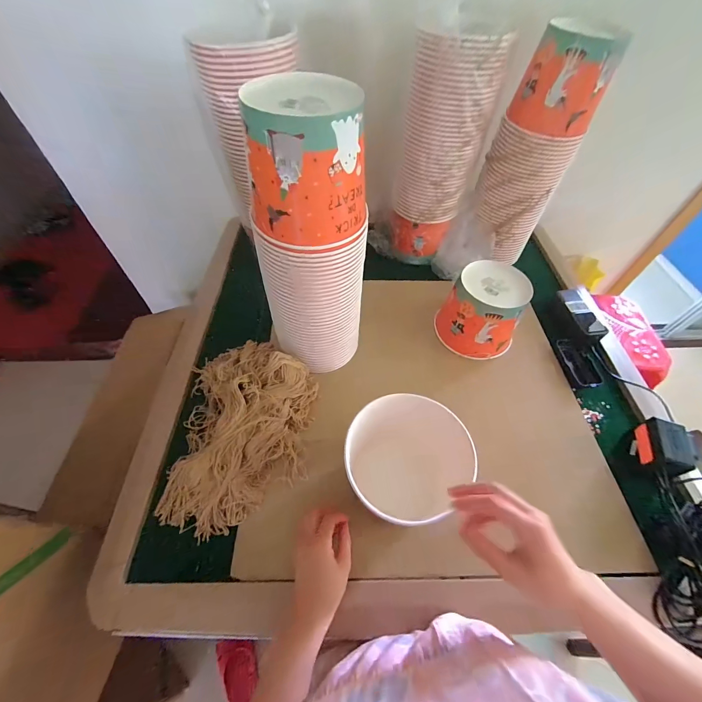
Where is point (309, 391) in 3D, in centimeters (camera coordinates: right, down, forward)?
(-7.6, 7.3, 57.8)

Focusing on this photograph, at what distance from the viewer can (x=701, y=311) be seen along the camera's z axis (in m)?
1.552

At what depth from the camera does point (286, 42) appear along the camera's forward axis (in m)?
0.484

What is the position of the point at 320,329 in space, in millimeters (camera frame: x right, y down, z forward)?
(-54, -37, 556)

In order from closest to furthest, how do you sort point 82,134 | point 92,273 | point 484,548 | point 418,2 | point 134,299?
point 484,548 → point 418,2 → point 82,134 → point 92,273 → point 134,299

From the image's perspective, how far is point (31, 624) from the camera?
432 mm

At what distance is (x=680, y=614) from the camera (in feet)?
1.338

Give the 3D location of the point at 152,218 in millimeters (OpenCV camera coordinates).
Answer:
(-679, -453, 1083)

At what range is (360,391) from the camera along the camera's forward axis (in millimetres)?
964

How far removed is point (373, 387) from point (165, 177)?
3.292 feet

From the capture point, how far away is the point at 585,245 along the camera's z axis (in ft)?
4.428

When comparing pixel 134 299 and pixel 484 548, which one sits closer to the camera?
pixel 484 548

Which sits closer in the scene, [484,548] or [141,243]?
[484,548]

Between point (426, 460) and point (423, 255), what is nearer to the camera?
point (426, 460)

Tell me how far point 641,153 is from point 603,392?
104.4 centimetres

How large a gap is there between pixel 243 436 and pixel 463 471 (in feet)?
1.112

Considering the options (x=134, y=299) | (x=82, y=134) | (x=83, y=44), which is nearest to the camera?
(x=83, y=44)

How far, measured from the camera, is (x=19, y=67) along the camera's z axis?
716mm

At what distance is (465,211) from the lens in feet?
2.481

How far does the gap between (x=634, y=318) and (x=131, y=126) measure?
1.607 m

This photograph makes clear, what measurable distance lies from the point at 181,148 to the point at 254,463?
1.141 metres

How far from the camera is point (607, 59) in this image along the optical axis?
519 mm

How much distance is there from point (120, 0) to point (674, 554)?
161.9 centimetres
